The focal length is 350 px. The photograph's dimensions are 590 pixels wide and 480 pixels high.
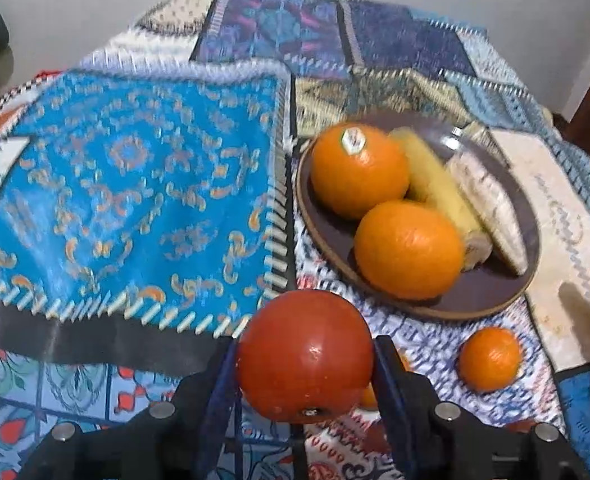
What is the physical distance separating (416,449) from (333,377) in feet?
0.104

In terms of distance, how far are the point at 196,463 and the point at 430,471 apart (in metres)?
0.051

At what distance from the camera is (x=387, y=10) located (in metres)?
0.502

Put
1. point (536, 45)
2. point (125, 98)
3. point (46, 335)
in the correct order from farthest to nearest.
1. point (536, 45)
2. point (125, 98)
3. point (46, 335)

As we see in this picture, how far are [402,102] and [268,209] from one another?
243 mm

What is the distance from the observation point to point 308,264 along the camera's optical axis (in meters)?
0.205

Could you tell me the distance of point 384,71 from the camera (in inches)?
16.03

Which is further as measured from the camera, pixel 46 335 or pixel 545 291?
pixel 545 291

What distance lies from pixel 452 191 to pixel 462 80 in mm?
327

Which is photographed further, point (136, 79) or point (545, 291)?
point (136, 79)

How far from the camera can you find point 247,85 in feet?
1.038

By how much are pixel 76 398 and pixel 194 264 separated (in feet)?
0.351

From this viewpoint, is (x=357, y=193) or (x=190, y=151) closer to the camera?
(x=357, y=193)

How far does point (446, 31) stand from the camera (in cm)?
48.2

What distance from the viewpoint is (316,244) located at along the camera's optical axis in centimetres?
21.5

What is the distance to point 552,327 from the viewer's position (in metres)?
0.192

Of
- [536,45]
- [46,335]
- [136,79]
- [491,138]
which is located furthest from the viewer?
[536,45]

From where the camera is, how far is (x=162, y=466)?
5.5 cm

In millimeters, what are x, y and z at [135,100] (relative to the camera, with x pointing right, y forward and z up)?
(-144, 271, 126)

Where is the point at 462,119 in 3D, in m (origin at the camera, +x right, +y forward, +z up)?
(0.204, 0.373, 0.151)

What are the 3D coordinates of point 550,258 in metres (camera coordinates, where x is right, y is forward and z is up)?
(0.219, 0.238, -0.013)

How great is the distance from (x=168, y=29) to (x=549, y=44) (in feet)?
6.254

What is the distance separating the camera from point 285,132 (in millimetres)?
283
